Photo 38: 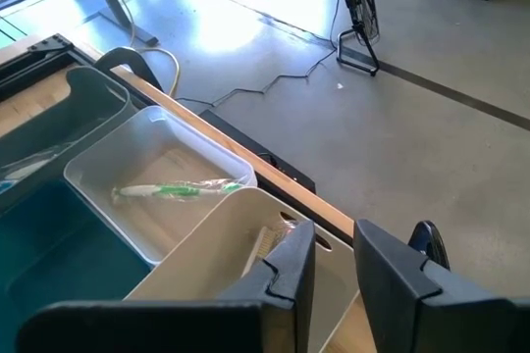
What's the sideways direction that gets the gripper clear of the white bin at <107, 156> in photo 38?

right

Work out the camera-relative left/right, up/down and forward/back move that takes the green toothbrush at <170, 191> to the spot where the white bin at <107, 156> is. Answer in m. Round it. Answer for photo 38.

0.08 m to the left; 0.04 m up; 0.01 m forward

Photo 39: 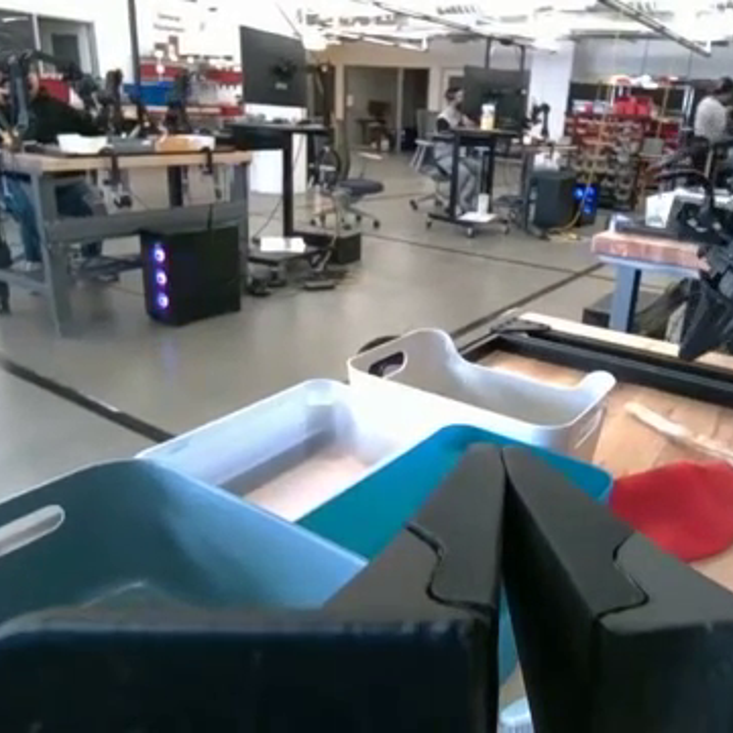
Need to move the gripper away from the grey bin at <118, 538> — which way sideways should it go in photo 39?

right

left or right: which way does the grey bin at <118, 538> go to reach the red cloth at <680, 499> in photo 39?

right

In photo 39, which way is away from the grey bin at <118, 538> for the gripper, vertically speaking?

up

